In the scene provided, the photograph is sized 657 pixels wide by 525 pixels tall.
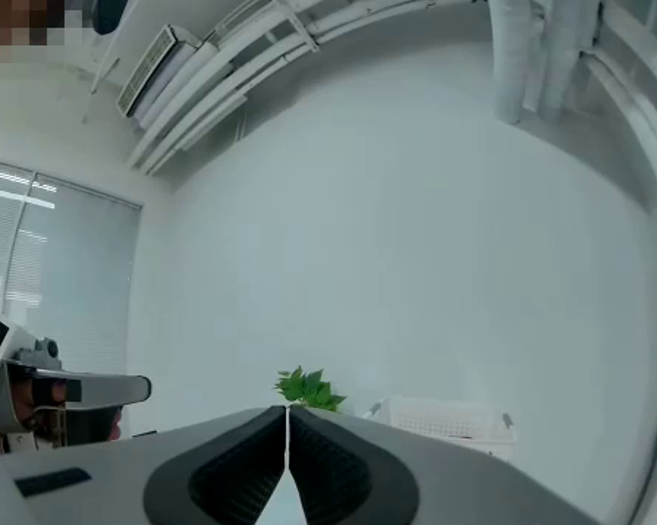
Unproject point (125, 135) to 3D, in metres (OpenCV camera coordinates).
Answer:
(-2.009, -1.433, 1.609)

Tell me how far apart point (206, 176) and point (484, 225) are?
198.3cm

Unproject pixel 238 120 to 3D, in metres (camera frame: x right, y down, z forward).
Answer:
(-0.733, -1.268, 1.712)

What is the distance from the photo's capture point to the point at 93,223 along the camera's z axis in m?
1.30

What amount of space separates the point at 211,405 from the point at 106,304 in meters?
1.33

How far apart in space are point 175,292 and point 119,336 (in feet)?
2.29

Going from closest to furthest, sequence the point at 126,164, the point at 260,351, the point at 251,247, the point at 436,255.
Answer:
the point at 436,255, the point at 260,351, the point at 251,247, the point at 126,164

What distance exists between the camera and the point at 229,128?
1.75 m

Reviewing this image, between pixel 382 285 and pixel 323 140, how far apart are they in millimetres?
853

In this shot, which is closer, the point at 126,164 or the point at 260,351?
the point at 260,351

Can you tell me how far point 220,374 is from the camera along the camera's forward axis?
1123 millimetres

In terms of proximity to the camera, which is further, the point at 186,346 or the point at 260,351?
the point at 186,346

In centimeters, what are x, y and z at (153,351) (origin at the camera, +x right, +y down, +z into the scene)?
(-161.1, 79.5, 155.1)

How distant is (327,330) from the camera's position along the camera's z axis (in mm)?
908

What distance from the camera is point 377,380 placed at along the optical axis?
2.513 feet

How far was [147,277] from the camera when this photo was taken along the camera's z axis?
5.495ft

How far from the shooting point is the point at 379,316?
0.83 metres

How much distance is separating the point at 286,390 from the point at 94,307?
6.121 ft

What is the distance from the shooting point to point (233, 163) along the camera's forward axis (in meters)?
1.55

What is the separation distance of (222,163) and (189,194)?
0.49 m

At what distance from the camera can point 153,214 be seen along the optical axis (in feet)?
6.03

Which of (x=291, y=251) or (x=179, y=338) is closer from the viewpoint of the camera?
(x=291, y=251)

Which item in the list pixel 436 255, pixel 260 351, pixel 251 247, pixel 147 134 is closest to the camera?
pixel 436 255
